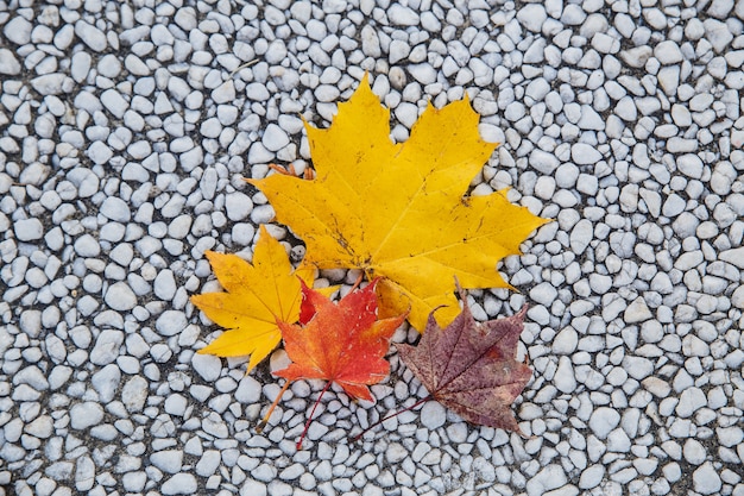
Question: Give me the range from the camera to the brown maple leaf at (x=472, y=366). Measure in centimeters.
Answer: 58.5 centimetres.

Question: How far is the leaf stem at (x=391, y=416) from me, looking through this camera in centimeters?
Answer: 61.3 centimetres.

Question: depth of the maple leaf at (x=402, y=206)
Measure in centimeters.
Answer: 58.1 centimetres.

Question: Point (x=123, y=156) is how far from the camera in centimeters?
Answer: 62.3 centimetres.

